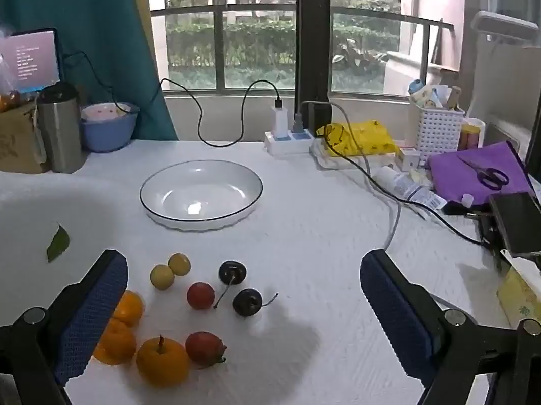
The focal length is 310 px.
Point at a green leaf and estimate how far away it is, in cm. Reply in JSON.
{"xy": [60, 240], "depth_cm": 36.2}
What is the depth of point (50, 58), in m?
0.620
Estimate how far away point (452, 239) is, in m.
0.340
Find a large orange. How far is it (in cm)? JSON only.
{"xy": [116, 347], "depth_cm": 21.3}
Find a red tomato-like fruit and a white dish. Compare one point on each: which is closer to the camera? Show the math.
Red tomato-like fruit: at (200, 295), depth ≈ 27.8 cm
White dish: at (195, 195), depth ≈ 47.4 cm
Compare the depths: 27.8 < 47.4
Closer to the camera: red tomato-like fruit
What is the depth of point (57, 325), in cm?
6.7
